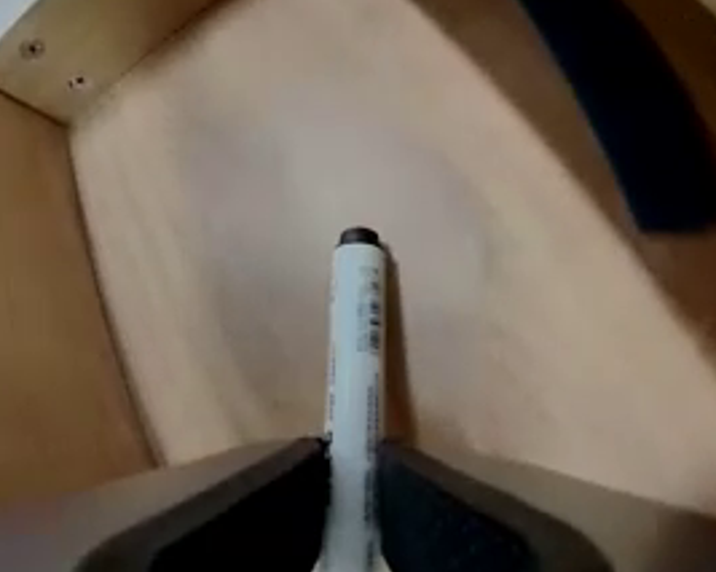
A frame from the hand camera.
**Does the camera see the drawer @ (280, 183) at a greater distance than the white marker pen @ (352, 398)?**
Yes

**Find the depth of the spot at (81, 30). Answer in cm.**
Approx. 15.6 cm

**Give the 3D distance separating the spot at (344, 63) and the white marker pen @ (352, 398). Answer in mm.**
Approx. 132 mm

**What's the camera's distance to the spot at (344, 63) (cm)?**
Approx. 15.5 cm

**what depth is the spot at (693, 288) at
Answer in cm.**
Approx. 10.9 cm

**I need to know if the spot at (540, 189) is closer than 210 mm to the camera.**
Yes

